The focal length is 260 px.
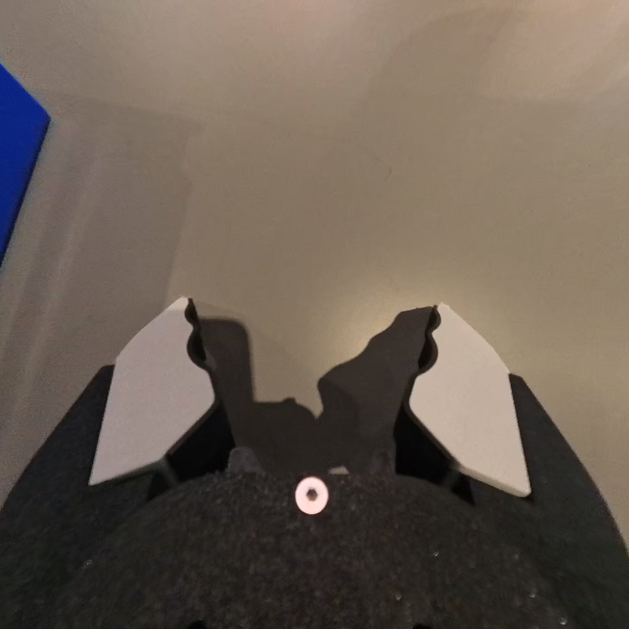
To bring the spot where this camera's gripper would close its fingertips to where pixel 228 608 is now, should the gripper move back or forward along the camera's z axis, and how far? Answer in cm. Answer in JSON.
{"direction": "back", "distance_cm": 10.6}

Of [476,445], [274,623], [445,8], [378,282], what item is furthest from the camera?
[445,8]

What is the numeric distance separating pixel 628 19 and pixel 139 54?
0.299 meters

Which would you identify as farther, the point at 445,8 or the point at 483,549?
the point at 445,8

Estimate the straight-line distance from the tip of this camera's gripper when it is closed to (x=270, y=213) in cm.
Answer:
5.2

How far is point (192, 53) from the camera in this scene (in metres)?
0.157

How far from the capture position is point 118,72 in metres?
0.155

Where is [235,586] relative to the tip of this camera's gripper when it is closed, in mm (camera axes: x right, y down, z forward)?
(-11, 50, -104)

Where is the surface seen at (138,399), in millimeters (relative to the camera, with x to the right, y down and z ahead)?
(-47, 23, 71)

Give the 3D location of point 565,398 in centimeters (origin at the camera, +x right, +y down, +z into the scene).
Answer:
(12.7, 4.2, 13.3)

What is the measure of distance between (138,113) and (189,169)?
0.154ft

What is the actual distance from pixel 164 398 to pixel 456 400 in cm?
8.0

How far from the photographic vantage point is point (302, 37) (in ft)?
0.523

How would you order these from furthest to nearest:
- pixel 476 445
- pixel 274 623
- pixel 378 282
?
pixel 378 282 > pixel 476 445 > pixel 274 623

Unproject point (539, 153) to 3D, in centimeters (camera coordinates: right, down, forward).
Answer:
(12.9, -9.2, 15.1)

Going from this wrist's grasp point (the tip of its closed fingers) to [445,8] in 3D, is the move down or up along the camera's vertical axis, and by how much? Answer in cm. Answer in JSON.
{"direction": "up", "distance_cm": 17.9}

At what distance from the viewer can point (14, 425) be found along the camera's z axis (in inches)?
5.07

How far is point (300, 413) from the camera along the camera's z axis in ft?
0.431

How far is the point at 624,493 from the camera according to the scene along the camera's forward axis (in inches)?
5.03

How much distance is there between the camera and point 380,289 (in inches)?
5.52

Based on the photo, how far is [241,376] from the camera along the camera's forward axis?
0.438 ft

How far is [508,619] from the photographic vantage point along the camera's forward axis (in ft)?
0.122

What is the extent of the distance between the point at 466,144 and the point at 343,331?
12.9 cm

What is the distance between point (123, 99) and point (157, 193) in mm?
63

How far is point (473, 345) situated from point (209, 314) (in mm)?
120

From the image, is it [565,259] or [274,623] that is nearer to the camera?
[274,623]

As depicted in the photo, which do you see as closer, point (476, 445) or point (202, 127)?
point (476, 445)
